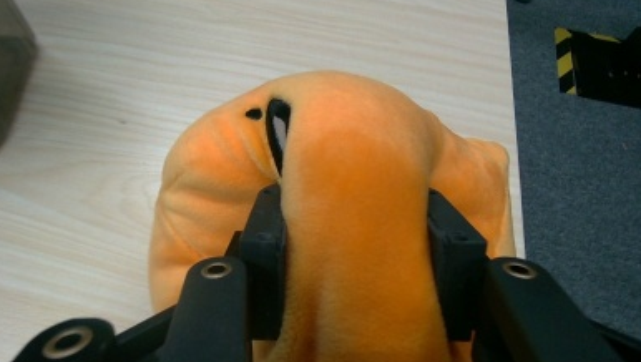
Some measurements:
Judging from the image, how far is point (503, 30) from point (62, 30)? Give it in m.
I'd say 0.349m.
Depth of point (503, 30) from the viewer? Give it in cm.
Close to 29.9cm.
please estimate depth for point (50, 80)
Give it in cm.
It's about 24.6cm away.
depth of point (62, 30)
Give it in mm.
Depth: 273mm.
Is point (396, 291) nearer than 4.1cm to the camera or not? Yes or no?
No.
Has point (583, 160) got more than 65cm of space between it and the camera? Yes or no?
Yes.
